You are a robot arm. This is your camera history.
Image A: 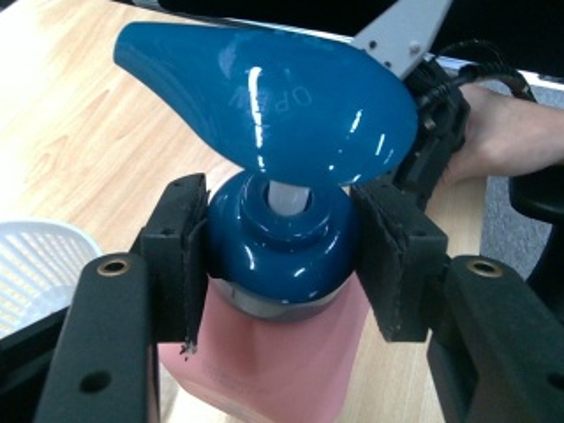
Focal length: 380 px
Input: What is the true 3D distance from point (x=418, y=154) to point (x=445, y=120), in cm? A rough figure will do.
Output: 3 centimeters
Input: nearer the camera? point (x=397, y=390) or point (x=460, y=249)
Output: point (x=397, y=390)
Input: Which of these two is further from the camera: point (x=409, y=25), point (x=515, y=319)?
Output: point (x=409, y=25)
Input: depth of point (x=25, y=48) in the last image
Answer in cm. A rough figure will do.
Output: 43 centimeters
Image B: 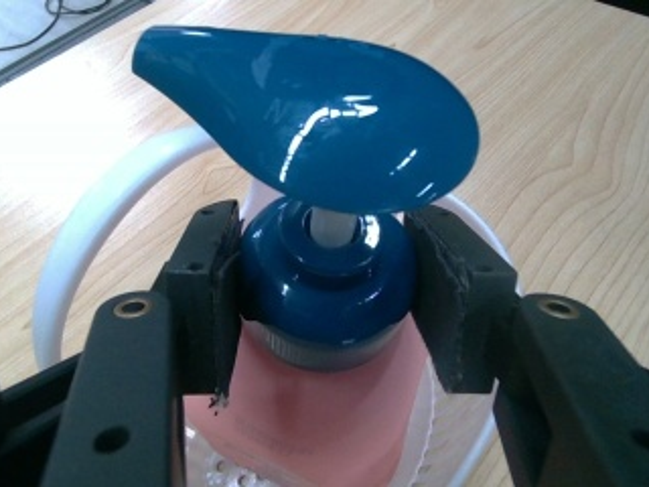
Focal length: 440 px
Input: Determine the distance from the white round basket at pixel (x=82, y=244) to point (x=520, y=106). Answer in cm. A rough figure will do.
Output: 31 centimeters
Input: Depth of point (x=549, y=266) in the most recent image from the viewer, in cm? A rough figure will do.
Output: 25 centimeters
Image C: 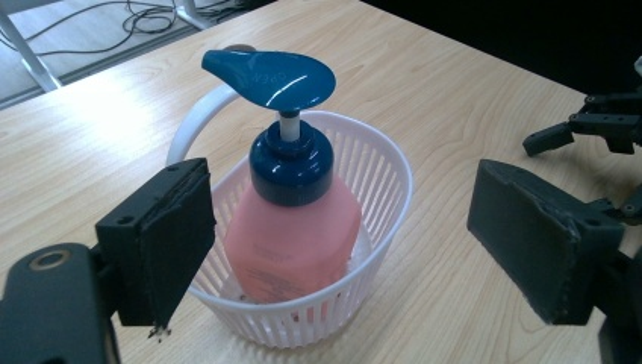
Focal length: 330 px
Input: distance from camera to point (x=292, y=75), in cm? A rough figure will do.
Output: 11 centimeters
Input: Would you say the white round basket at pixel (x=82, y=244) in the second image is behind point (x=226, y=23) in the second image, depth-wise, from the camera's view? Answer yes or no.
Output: no
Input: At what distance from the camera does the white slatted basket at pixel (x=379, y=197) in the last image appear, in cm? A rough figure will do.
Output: 23 centimeters
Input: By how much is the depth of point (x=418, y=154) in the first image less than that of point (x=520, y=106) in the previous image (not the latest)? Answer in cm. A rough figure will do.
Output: 5 centimeters
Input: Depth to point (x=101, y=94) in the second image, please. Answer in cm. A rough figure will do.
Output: 33 centimeters
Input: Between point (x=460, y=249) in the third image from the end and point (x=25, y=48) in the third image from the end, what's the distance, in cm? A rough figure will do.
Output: 51 centimeters
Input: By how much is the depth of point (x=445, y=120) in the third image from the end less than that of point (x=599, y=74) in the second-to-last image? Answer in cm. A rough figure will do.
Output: 8 centimeters
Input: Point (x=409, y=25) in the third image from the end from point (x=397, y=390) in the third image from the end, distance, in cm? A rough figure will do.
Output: 23 centimeters
